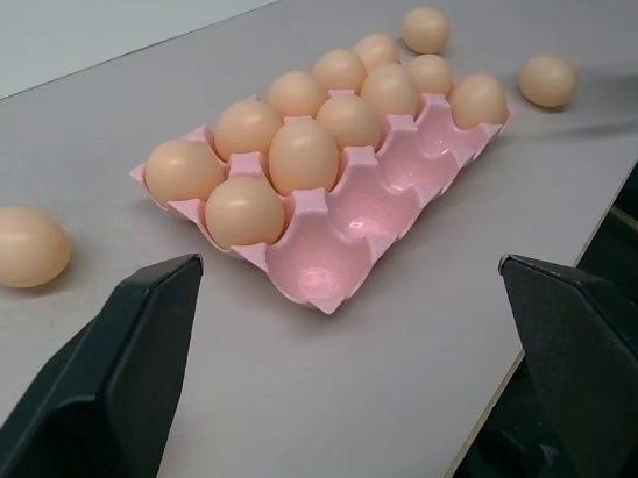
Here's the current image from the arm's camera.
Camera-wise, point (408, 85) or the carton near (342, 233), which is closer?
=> The carton near (342, 233).
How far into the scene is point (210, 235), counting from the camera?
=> Approx. 22.0 cm.
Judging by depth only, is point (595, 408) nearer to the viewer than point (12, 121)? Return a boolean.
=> True
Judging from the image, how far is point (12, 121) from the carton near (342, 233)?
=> Approx. 24.1 cm.
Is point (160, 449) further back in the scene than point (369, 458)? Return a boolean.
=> False
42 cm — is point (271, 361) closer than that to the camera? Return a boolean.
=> True
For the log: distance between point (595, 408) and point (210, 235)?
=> Approx. 17.9 cm.
